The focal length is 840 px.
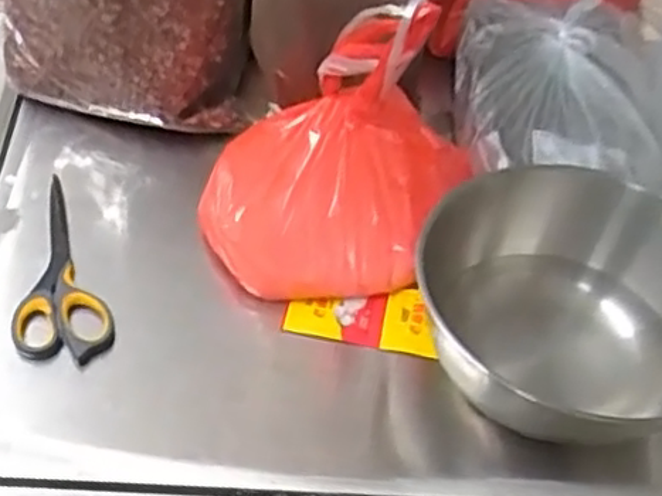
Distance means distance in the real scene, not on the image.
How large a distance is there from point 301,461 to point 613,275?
10.96 inches

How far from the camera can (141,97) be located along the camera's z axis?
0.749 metres

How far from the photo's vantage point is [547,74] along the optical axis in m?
0.720

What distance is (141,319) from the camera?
2.145 ft

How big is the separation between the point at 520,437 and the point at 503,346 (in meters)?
0.081

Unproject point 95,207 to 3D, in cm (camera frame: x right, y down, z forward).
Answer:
(-22.2, -3.8, 78.1)

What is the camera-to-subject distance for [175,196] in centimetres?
79.1

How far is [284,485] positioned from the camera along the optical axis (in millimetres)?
550

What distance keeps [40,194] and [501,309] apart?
40.5 centimetres

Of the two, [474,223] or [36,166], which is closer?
[474,223]

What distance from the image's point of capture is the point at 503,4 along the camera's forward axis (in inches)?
30.93

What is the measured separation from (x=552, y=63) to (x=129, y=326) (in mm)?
398

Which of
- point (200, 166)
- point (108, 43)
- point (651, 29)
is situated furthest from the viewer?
point (651, 29)

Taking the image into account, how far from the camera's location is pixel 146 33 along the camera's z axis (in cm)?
72.0

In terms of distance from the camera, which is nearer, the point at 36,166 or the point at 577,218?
the point at 577,218

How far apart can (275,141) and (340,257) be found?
101 millimetres

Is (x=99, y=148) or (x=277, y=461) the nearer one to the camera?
(x=277, y=461)

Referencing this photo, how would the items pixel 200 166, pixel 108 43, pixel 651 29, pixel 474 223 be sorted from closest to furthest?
pixel 474 223 < pixel 108 43 < pixel 200 166 < pixel 651 29

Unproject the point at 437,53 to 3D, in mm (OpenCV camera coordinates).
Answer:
(96, -180, 843)

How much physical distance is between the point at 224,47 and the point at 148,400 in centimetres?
34.3

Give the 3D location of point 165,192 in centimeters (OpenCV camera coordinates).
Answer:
(-15.9, -5.3, 80.0)

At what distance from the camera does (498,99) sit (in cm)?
69.7

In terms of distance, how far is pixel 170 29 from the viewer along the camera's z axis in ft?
2.374
